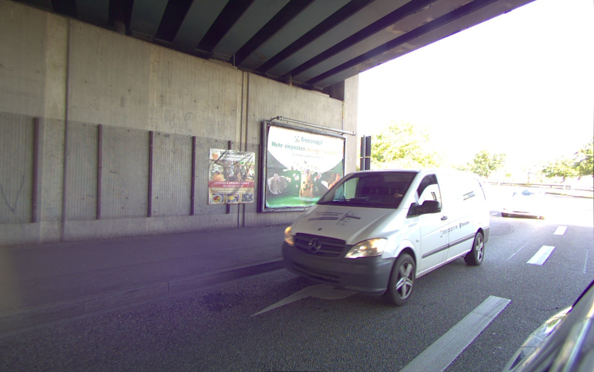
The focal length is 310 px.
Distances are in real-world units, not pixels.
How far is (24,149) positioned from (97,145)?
1208mm

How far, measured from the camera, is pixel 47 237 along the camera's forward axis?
6195 millimetres

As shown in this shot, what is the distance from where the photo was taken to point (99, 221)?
22.1ft

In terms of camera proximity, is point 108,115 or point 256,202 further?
point 256,202

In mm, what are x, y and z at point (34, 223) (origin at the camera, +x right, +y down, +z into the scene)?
(-5070, 772, 6021)

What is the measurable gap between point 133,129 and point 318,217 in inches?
200

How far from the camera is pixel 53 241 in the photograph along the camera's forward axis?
623 cm

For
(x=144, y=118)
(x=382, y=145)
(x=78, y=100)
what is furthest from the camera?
(x=382, y=145)

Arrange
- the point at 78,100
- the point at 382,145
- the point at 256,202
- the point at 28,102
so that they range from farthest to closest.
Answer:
the point at 382,145 > the point at 256,202 > the point at 78,100 > the point at 28,102

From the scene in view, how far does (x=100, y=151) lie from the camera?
6.70 metres

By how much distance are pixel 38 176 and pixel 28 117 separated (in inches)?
43.0

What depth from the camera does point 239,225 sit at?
9073 millimetres

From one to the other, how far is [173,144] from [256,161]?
253 cm

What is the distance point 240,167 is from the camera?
8.98m

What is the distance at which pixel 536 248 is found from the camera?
7686mm

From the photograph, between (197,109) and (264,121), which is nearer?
(197,109)

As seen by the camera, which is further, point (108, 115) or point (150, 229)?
point (150, 229)

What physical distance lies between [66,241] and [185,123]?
3.61m

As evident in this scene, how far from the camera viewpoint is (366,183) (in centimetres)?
629

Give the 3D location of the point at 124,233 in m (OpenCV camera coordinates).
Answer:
(-3.87, 1.13, 7.06)

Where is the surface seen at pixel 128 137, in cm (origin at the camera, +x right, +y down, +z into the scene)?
(-380, -99, 708)

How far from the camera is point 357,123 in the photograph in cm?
1241

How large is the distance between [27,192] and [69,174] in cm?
74
